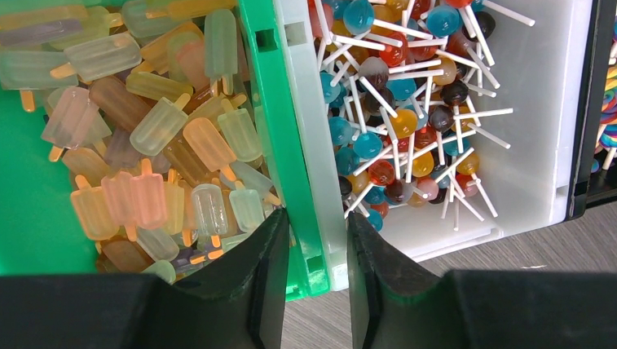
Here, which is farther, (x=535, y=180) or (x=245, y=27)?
(x=535, y=180)

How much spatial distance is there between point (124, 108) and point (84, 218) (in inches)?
2.25

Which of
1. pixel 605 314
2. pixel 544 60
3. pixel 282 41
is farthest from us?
pixel 544 60

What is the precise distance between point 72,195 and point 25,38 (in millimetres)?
69

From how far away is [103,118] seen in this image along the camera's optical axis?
0.549 feet

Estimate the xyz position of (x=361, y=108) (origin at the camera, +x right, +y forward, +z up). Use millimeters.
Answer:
(26, 170, 32)

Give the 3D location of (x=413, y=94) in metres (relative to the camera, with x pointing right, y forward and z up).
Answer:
(0.053, 0.174, 0.040)

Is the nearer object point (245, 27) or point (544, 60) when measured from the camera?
point (245, 27)

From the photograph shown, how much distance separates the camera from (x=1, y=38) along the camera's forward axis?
0.137 m

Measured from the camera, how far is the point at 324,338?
268 millimetres

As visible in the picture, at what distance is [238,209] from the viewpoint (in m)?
0.186

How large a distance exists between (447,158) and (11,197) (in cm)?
20.9

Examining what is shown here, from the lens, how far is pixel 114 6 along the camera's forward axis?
0.147 m

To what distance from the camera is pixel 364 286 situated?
0.078 metres

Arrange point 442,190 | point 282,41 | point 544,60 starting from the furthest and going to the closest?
point 442,190
point 544,60
point 282,41

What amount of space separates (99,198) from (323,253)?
0.112 m

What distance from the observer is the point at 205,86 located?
0.167 m

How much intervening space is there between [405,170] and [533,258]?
173 millimetres

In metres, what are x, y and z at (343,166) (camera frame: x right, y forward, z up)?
(0.018, 0.179, 0.004)

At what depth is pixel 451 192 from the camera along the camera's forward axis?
0.211m

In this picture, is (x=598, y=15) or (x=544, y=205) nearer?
(x=598, y=15)

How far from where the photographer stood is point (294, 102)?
0.122 m

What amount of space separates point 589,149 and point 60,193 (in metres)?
0.241
